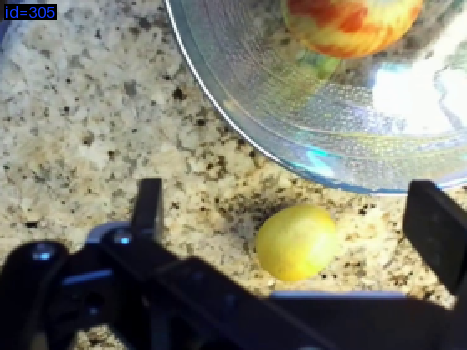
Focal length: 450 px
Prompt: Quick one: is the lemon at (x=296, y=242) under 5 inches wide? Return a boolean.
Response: True

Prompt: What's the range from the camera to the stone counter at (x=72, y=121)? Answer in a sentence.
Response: The camera's distance to the stone counter at (x=72, y=121) comes out to 13.6 inches.

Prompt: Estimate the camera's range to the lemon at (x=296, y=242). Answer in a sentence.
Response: The camera sees the lemon at (x=296, y=242) at a depth of 13.7 inches.

